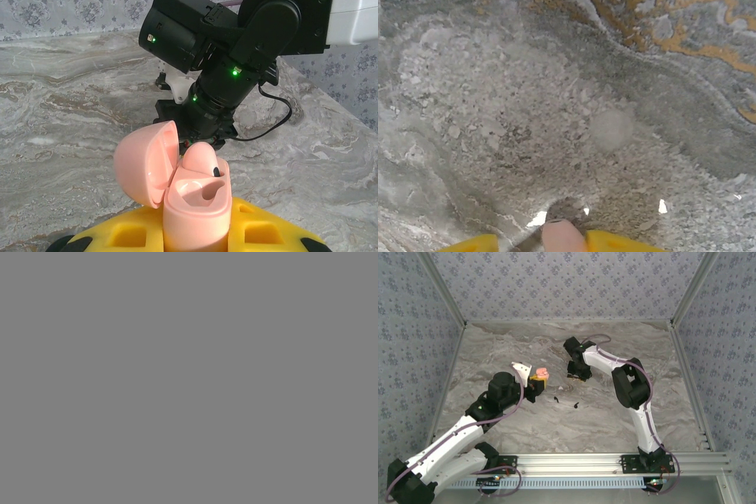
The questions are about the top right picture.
Q1. how far away is the small pale pink comma-shaped earbud at column 552, row 251 from the camera in this shot
Answer in inches. Reply in plain English.
A1. The photo places the small pale pink comma-shaped earbud at column 552, row 251 at a depth of 3 inches.

